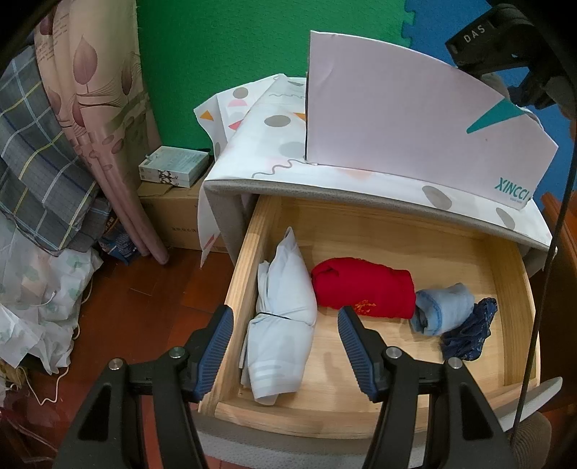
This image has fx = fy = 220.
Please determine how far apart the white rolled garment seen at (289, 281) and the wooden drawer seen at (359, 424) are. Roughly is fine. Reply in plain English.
Just about 0.15m.
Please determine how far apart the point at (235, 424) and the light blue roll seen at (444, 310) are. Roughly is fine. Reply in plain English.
Just about 0.23m.
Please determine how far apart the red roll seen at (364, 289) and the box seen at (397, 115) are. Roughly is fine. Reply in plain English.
Just about 0.16m.
